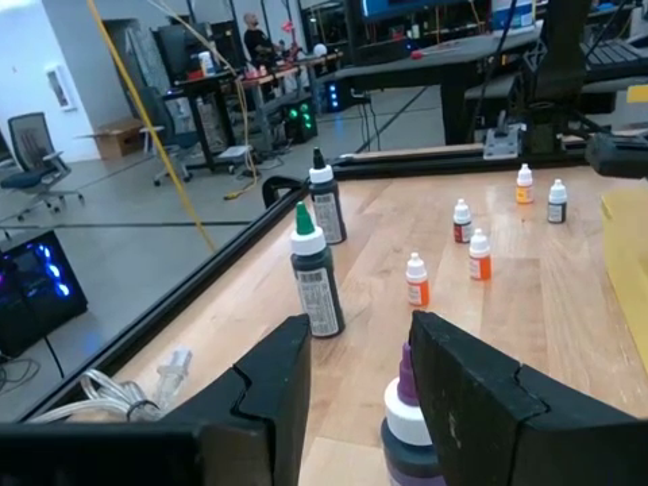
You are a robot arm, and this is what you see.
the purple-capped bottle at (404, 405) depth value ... 0.21 meters
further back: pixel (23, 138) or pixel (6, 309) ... Pixel (23, 138)
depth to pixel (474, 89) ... 1.01 meters
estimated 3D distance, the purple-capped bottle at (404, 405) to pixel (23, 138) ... 5.28 meters
